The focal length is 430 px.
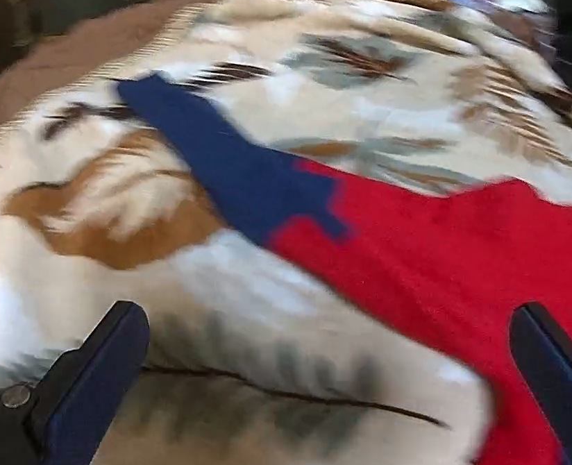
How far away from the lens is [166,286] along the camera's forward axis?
0.211m

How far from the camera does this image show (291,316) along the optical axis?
0.218 meters

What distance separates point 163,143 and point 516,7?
52.7 centimetres

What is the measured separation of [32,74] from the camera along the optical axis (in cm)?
34.2

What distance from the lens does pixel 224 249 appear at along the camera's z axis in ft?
0.775

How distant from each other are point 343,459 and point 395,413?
3.4cm

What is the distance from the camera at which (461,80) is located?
0.383 meters

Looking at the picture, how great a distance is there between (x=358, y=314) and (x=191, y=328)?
86 millimetres

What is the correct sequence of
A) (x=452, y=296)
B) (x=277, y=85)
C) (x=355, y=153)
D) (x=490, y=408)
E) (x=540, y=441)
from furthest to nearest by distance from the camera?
1. (x=277, y=85)
2. (x=355, y=153)
3. (x=452, y=296)
4. (x=490, y=408)
5. (x=540, y=441)

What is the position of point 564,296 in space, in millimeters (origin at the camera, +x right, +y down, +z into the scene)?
(166, 43, 216)

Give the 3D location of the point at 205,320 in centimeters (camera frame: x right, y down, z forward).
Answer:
(-3.9, 4.3, 20.2)

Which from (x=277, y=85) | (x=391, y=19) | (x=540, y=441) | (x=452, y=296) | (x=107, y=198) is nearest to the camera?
(x=540, y=441)

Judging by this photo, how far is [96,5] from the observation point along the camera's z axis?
743 mm

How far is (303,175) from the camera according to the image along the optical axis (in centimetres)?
27.8

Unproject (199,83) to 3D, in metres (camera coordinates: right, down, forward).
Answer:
(-0.078, -0.129, 0.355)

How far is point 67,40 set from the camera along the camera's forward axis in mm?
388

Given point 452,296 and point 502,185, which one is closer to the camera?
point 452,296

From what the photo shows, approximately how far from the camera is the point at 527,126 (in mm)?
352

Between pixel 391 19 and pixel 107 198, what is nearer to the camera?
pixel 107 198

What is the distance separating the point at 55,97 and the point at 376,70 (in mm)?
306

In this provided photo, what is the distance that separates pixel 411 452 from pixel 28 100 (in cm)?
38.3

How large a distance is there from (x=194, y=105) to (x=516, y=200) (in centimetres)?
24.1

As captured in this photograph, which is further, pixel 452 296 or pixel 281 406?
pixel 452 296
